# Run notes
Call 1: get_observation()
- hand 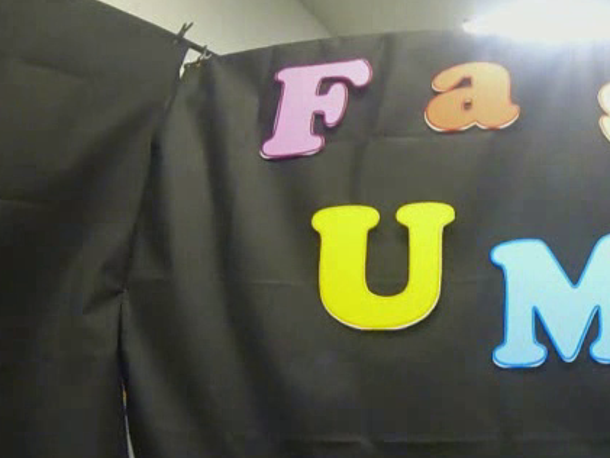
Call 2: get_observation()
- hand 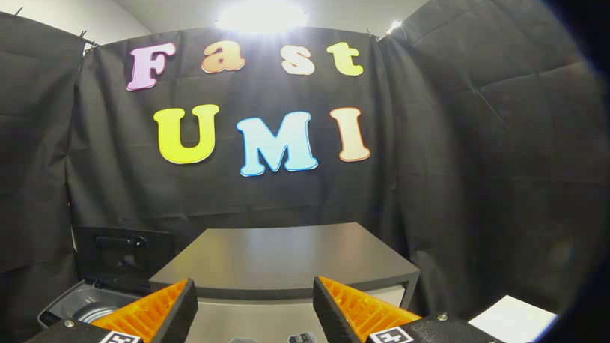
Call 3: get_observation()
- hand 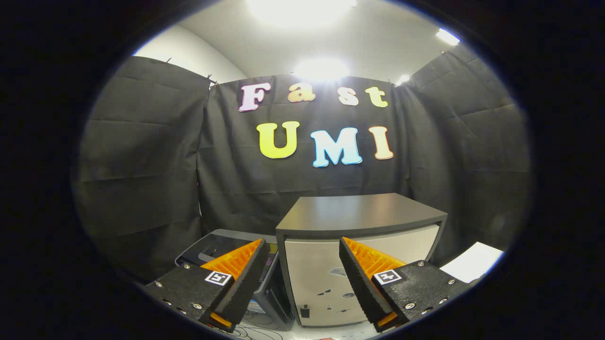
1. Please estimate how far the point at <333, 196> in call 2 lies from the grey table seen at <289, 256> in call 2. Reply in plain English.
As the crow flies, the point at <333, 196> in call 2 to the grey table seen at <289, 256> in call 2 is 731 mm.
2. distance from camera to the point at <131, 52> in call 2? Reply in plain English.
Relative to the camera, the point at <131, 52> in call 2 sits at a depth of 948 mm.
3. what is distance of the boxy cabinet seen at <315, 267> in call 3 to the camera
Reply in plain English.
The camera sees the boxy cabinet seen at <315, 267> in call 3 at a depth of 285 mm.
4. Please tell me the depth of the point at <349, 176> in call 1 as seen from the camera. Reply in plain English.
Relative to the camera, the point at <349, 176> in call 1 sits at a depth of 1131 mm.
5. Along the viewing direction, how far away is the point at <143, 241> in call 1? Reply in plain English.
The point at <143, 241> in call 1 is at a depth of 1159 mm.
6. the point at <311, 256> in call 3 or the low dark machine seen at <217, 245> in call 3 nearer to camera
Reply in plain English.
Out of the point at <311, 256> in call 3 and the low dark machine seen at <217, 245> in call 3, closest to the camera is the point at <311, 256> in call 3.
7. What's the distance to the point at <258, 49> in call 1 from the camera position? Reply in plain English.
The depth of the point at <258, 49> in call 1 is 1359 mm.
